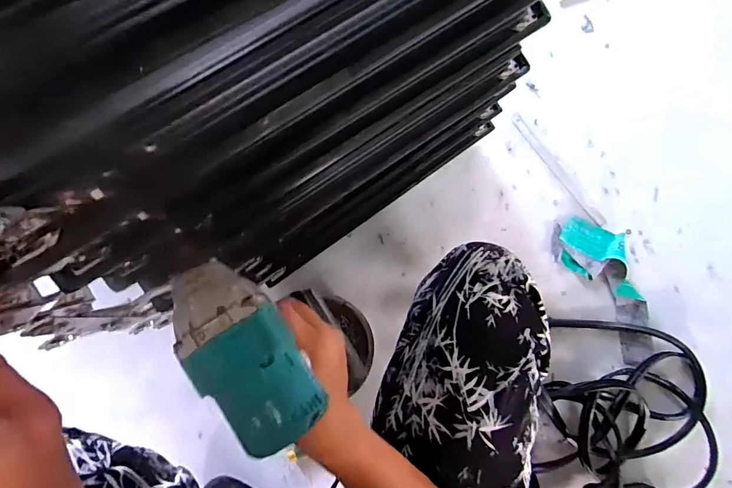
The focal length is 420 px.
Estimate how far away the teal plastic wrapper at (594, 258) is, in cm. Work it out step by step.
Edge pixels: (559, 249), (645, 300)
Physical size: about 18.9 cm
Size in the image = sqrt((645 - 559)^2 + (300 - 249)^2) = 100 px
Distance = focal length * physical size / size in the image = 420 * 18.9 / 100 = 79.4 cm
